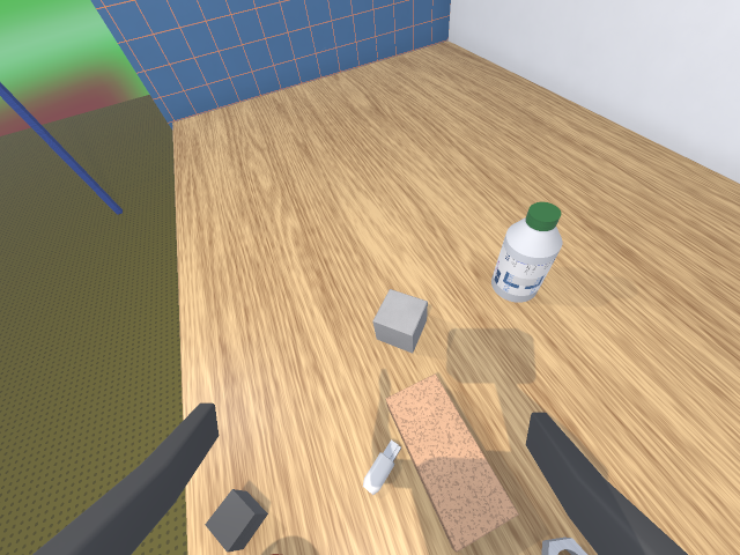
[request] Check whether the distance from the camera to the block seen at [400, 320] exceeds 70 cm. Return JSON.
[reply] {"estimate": false}
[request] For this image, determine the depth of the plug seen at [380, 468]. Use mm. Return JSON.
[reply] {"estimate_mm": 297}
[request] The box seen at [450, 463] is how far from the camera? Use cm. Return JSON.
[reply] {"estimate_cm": 27.2}
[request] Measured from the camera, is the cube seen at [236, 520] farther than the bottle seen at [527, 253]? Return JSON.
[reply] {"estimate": false}
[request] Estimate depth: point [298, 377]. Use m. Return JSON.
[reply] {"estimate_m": 0.373}
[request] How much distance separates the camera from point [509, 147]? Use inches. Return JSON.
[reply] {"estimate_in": 23.7}
